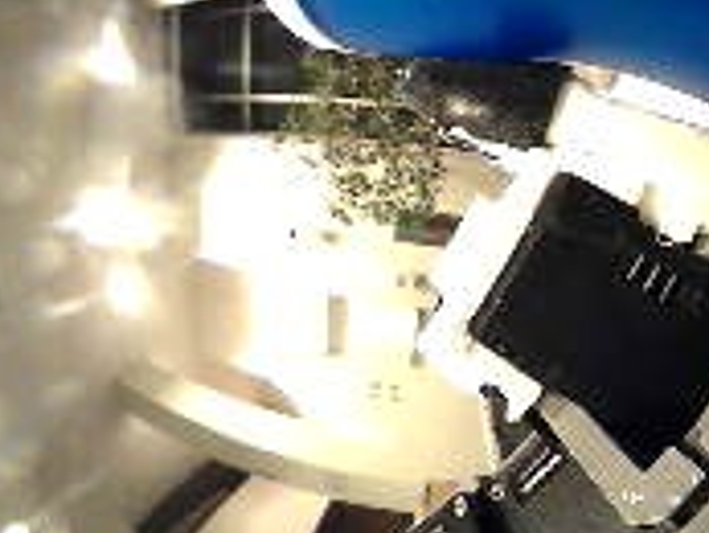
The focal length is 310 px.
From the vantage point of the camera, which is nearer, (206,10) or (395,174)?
(395,174)

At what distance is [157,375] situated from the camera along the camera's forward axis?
345.2 cm

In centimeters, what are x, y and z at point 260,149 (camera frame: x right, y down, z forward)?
(-102.9, -119.5, 313.1)

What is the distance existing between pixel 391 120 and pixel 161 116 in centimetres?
284.2

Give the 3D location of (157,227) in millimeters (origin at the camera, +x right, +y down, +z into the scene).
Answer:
(-2342, -379, 3422)

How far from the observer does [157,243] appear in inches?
136.74

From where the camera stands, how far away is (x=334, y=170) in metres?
2.059

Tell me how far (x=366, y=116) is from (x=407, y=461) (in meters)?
3.064

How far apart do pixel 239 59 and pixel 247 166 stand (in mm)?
1179

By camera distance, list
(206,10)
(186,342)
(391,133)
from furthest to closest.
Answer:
(186,342) > (206,10) > (391,133)

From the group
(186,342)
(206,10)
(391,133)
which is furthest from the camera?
(186,342)

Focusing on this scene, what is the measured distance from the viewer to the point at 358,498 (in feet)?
9.100

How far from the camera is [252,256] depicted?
348.3 cm

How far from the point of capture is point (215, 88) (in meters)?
3.026

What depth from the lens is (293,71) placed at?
2794 millimetres

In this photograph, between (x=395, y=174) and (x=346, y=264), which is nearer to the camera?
(x=395, y=174)

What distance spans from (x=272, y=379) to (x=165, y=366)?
1.437 meters

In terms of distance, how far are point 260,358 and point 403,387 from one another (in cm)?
176.5

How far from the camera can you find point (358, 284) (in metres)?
3.298

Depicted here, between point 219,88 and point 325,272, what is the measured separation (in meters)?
2.359

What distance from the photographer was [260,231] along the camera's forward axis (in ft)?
11.054

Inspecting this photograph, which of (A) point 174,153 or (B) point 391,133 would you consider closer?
(B) point 391,133

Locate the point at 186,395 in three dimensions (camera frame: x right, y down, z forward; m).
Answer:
(-1.918, 1.490, 3.294)
